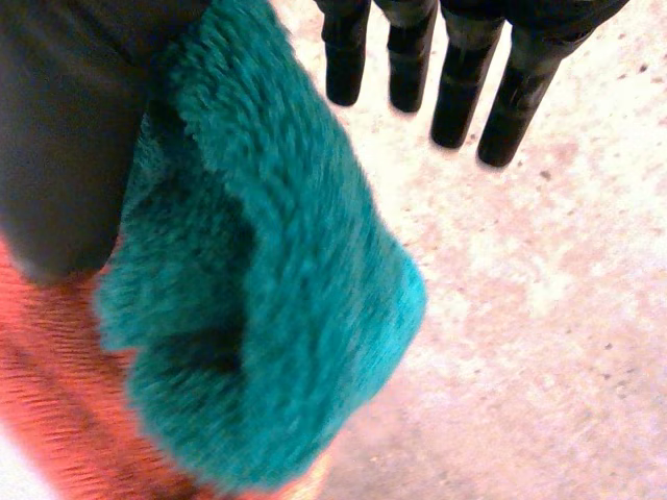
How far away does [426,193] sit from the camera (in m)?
0.503

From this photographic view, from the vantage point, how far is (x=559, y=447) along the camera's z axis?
0.535 m

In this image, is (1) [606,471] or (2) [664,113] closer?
(2) [664,113]

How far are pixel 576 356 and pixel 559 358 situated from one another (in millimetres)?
21

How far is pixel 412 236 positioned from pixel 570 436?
1.098 ft

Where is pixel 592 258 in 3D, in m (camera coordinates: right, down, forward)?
(0.311, 0.014, 0.482)

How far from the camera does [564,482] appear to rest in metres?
0.543

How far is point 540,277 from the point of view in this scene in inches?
19.58

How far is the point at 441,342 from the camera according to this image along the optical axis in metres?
0.537

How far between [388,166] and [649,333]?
372mm

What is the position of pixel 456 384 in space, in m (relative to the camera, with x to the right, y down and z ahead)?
(0.169, 0.184, 0.545)

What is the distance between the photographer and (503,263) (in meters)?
0.502

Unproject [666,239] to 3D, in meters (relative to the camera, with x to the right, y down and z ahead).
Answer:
(0.383, -0.009, 0.462)

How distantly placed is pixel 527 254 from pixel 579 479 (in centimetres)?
31.6

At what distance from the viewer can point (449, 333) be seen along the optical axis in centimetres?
53.3

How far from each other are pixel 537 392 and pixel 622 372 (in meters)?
0.102

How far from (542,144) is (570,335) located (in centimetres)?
23.7

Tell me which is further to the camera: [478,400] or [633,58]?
[478,400]

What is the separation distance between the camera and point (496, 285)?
50.9 centimetres

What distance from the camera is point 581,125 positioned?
0.457 m
